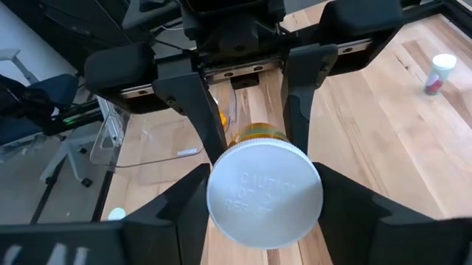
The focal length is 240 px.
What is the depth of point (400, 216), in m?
0.060
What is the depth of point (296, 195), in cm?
9.0
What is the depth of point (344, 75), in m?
0.462
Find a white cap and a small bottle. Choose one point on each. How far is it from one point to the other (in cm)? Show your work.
White cap: at (264, 190), depth ≈ 9.0 cm
Small bottle: at (445, 61), depth ≈ 34.1 cm
Difference in the image plane ≈ 31.1 cm
Depth difference = 34.1 − 9.0 = 25.1 cm
Distance = √(difference in the image plane² + depth difference²) = √(31.1² + 25.1²) = 40.0 cm
